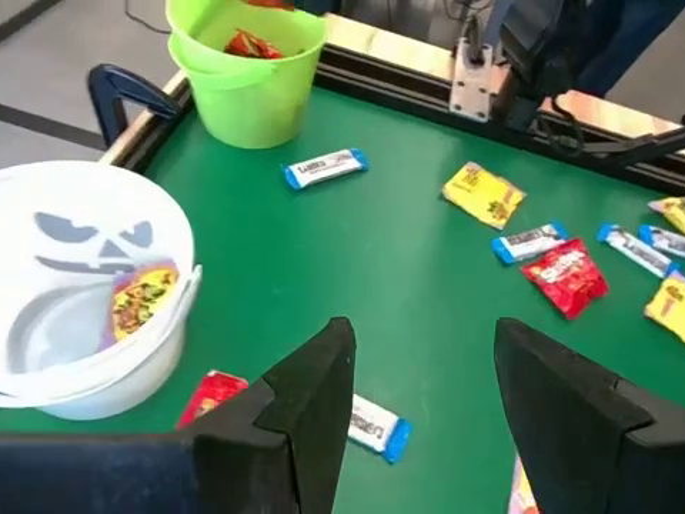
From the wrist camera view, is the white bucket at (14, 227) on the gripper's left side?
Yes
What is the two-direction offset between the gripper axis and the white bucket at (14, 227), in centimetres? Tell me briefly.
You'd move 25.2 centimetres to the left and 2.5 centimetres down.
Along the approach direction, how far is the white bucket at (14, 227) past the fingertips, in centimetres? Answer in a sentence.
The fingertips would draw even with the white bucket at (14, 227) after a forward move of 18.8 centimetres.
